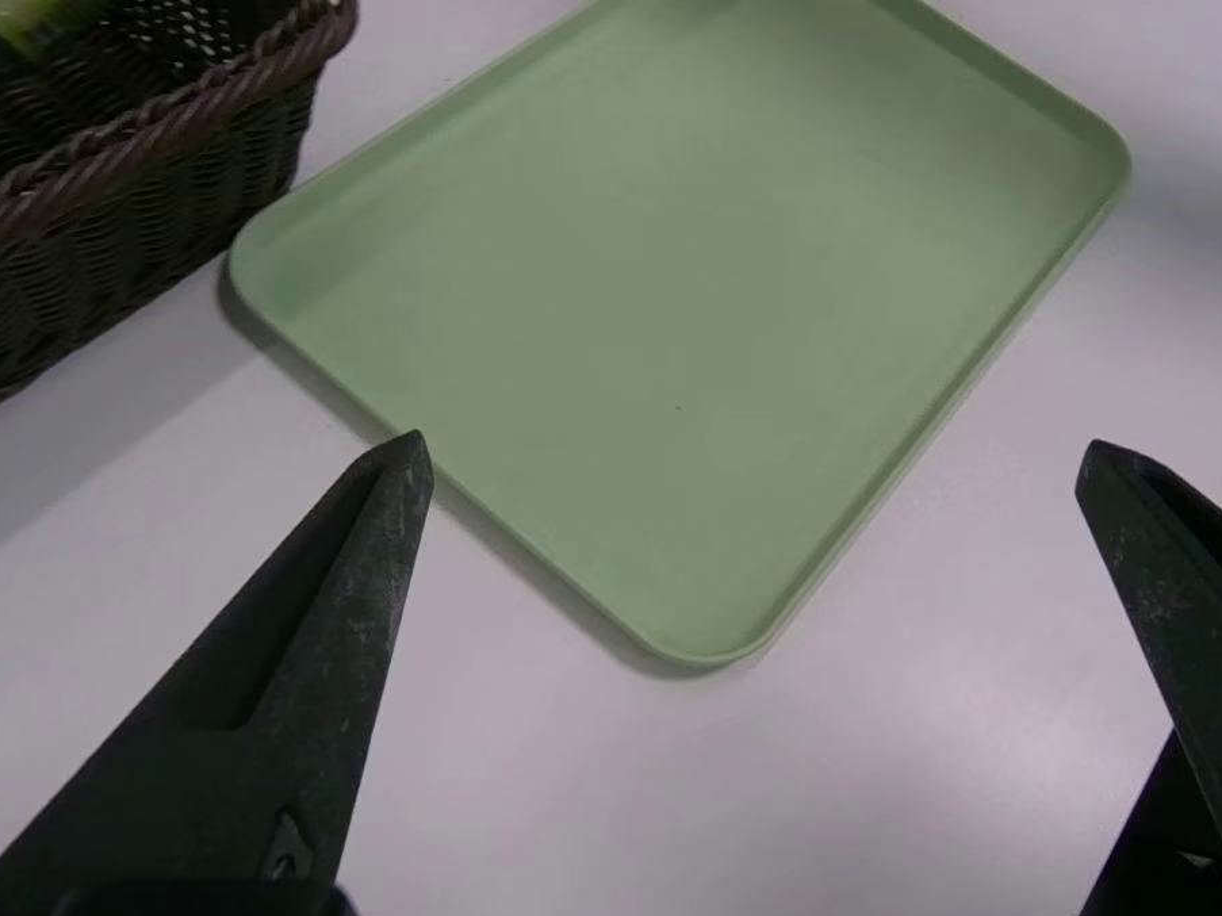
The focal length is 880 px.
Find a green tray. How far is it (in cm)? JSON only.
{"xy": [670, 272], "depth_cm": 38.9}
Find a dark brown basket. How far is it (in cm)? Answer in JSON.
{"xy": [81, 221], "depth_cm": 27.2}
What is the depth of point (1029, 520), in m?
0.363
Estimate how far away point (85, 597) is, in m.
0.295
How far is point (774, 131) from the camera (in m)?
0.436
